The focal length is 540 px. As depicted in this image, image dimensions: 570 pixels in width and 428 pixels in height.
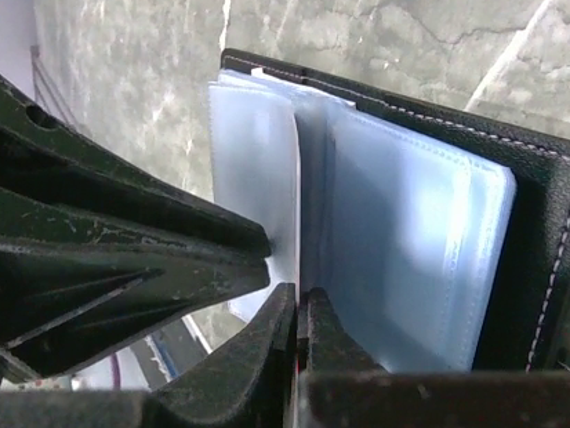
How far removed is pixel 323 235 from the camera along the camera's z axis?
0.525 feet

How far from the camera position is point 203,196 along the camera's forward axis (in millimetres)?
268

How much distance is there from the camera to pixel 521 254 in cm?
10.5

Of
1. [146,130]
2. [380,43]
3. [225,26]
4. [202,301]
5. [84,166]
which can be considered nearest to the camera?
[380,43]

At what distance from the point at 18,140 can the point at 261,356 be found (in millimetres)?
101

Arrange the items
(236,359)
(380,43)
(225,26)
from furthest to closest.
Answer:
1. (225,26)
2. (380,43)
3. (236,359)

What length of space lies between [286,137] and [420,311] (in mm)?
69

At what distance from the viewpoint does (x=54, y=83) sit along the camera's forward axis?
599 mm

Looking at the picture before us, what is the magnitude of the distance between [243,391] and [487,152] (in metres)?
0.069

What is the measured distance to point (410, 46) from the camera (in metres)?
0.131

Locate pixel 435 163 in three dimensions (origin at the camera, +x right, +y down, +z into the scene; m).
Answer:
(0.032, -0.011, 0.115)

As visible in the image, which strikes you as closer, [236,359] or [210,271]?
[236,359]

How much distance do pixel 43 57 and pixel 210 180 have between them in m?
0.475

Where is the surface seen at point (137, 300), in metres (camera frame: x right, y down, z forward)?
(-0.047, 0.028, 0.177)

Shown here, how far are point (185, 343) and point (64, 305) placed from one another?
0.557 ft

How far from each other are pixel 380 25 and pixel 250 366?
0.311 feet

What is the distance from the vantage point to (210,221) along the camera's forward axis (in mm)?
177

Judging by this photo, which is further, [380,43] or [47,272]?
[47,272]

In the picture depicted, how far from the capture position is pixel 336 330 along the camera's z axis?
10.6 cm

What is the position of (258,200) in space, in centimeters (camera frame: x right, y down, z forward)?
(-0.9, -0.4, 18.9)

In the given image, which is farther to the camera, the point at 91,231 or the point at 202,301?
the point at 202,301

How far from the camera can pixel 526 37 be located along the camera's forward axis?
10.3 centimetres

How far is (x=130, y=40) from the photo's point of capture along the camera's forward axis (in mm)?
334
